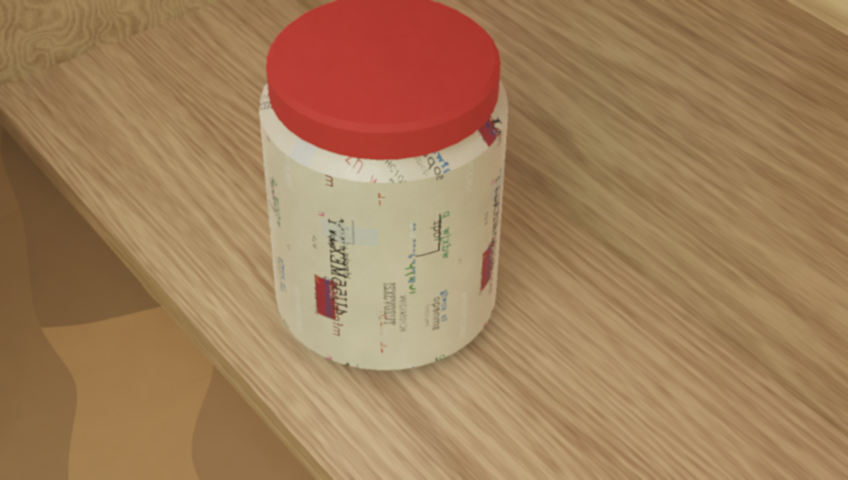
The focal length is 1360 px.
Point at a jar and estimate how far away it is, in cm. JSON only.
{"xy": [384, 179], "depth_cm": 44.5}
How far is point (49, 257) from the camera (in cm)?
57.6
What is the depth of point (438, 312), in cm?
49.3
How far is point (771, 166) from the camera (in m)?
0.466
